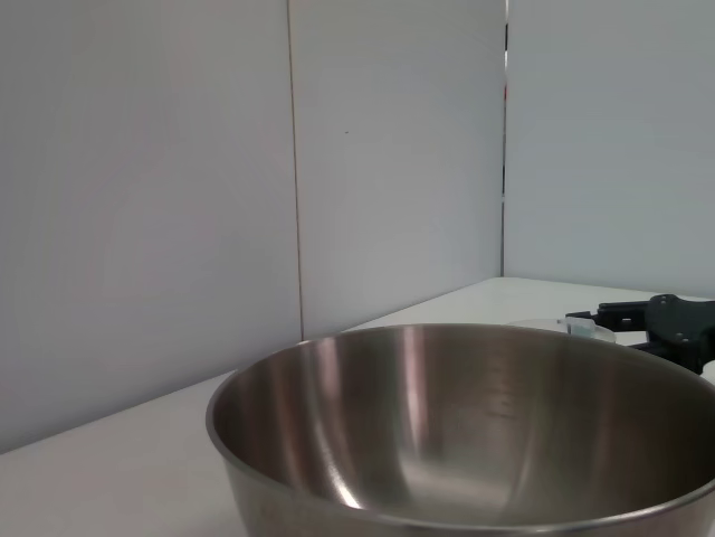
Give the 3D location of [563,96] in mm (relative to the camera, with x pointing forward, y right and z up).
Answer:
(867, 270, 221)

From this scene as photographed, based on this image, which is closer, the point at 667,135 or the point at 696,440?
the point at 696,440

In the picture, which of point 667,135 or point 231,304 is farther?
point 667,135

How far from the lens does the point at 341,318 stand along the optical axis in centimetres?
71.9

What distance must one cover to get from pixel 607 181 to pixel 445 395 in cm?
54.9

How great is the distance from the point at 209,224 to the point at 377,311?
25.7cm

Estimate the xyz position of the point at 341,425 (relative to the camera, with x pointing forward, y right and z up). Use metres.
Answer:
(0.378, -0.005, -0.086)

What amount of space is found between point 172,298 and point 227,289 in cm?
5.6

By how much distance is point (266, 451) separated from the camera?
333 millimetres

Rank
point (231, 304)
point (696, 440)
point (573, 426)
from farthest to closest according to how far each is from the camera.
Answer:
1. point (231, 304)
2. point (573, 426)
3. point (696, 440)

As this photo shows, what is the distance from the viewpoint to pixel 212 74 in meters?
0.556

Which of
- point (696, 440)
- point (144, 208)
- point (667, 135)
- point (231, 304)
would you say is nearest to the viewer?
point (696, 440)

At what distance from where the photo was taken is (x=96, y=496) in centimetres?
40.4

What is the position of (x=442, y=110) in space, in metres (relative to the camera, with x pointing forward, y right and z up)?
(0.809, 0.110, 0.191)

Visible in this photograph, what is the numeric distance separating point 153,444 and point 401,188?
16.36 inches

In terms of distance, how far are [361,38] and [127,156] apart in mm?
291

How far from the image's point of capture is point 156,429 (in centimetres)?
49.5

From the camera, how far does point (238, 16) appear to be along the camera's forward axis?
569 mm

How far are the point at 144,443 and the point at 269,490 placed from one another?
0.270 m

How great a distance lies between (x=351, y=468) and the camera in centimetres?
37.5

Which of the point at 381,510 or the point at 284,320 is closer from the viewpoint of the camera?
the point at 381,510

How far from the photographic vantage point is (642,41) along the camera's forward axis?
79.0 cm

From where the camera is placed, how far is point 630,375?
0.348 metres
